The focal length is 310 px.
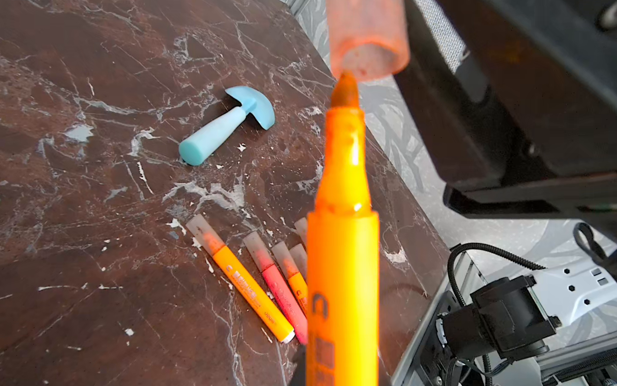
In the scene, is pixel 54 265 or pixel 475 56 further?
pixel 54 265

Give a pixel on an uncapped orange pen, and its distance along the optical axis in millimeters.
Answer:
(344, 257), 57 millimeters

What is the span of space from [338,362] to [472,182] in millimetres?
63

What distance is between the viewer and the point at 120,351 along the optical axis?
0.213 m

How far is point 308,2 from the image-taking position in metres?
0.836

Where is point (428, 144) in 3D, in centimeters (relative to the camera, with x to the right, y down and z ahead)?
(3.7, -1.4, 9.0)

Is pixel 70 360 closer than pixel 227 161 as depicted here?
Yes

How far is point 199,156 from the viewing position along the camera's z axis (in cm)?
32.0

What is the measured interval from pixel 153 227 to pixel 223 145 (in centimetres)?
13.4

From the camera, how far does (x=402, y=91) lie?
82 mm

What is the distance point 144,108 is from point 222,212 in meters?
0.125

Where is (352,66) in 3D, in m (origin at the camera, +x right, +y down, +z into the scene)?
(0.009, -0.023, 0.061)

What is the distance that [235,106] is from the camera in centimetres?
39.1

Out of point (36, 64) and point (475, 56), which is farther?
point (36, 64)

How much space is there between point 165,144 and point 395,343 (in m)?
0.339

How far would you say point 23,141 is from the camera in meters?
0.247

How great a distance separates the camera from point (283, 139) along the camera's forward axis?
0.463m

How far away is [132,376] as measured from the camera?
0.687 feet
